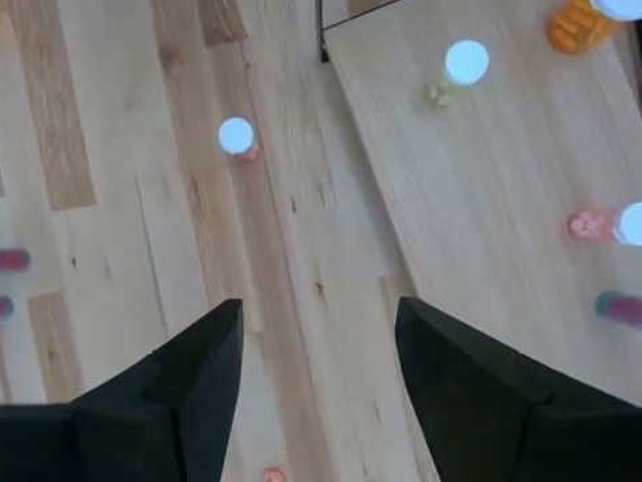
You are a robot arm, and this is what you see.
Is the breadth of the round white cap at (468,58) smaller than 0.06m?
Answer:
yes
